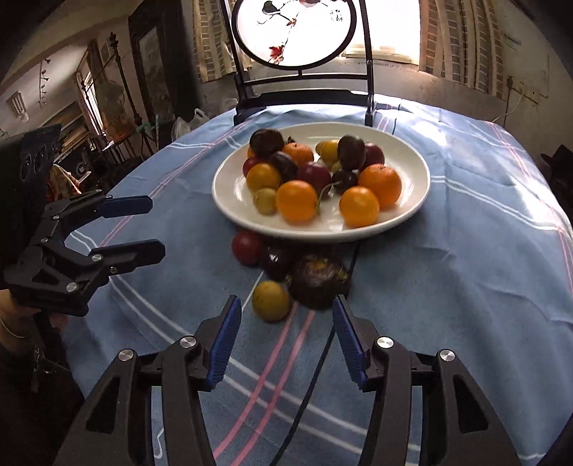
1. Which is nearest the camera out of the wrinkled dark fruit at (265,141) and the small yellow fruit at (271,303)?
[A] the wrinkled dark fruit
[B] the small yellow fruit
B
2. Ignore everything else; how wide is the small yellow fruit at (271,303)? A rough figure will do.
1 inch.
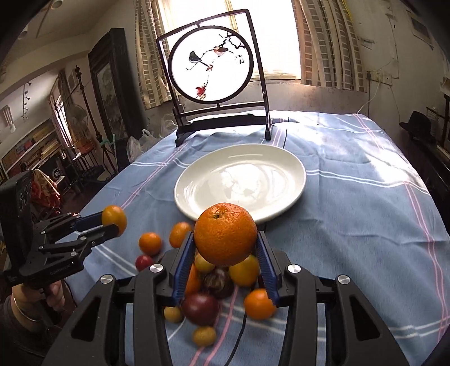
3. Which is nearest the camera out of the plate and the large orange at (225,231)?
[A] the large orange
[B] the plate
A
